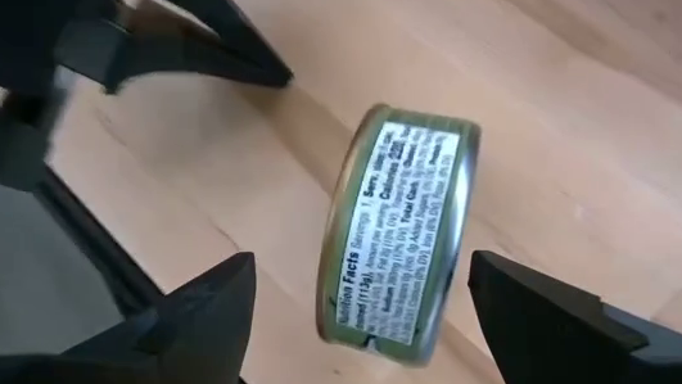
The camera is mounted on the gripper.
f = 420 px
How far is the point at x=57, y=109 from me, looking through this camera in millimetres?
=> In this image, the depth of the point at x=57, y=109 is roughly 160 millimetres.
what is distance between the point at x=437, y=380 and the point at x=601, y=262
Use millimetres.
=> A string stretched from the point at x=437, y=380 to the point at x=601, y=262 would measure 84 millimetres.
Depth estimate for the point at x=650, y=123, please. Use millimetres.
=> From the lens, the point at x=650, y=123 is about 166 millimetres away.
